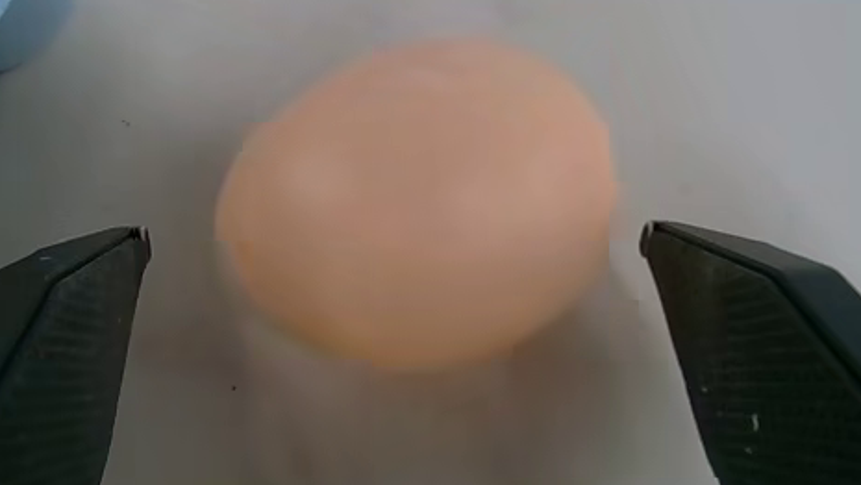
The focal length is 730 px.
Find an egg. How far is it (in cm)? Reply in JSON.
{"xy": [419, 200], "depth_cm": 8.2}
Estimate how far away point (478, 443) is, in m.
0.10
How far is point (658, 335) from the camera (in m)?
0.10
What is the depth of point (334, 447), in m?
0.10
